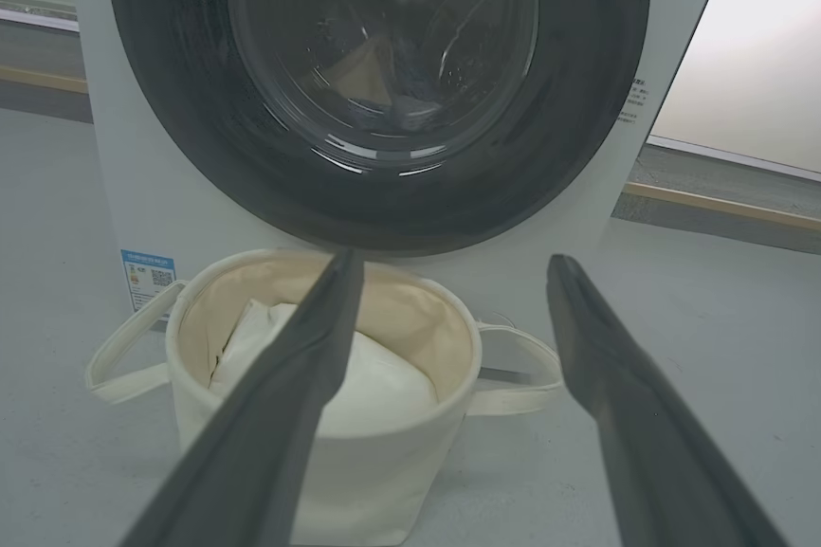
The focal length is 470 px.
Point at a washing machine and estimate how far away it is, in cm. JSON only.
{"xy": [382, 54], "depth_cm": 60.9}
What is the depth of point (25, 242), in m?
0.774
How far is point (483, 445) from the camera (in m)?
0.624
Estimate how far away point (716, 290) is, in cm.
110.2
